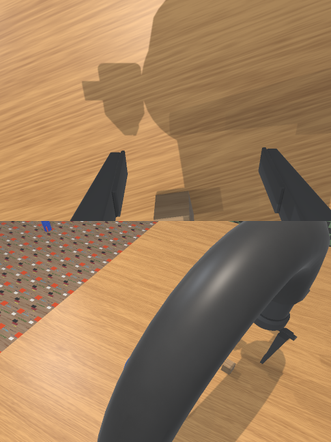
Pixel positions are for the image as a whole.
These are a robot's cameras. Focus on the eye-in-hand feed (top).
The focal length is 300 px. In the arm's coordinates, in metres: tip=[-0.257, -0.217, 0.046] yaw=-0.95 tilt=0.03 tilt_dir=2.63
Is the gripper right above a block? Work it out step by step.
Block: at (174, 217)
Where the gripper would land: (191, 131)
Error right in the picture ≈ -0.010 m
Error up in the picture ≈ -0.048 m
Picture right, in the arm's axes = (cos(yaw), sin(yaw)) = (cos(-0.95), sin(-0.95)) = (0.582, -0.813)
Picture up, in the arm's axes = (-sin(yaw), cos(yaw)) = (0.813, 0.582)
Move = error right × picture right + error up × picture up = -0.010 × (0.582, -0.813) + (-0.048) × (0.813, 0.582) = (-0.045, -0.020) m
Goal = tip + move = (-0.257, -0.217) + (-0.045, -0.020) = (-0.302, -0.237) m
Length of the move = √((-0.045)² + (-0.020)²) = 0.049 m
Lined up (within 0.02 m)? 0.049 ≥ 0.02, so no
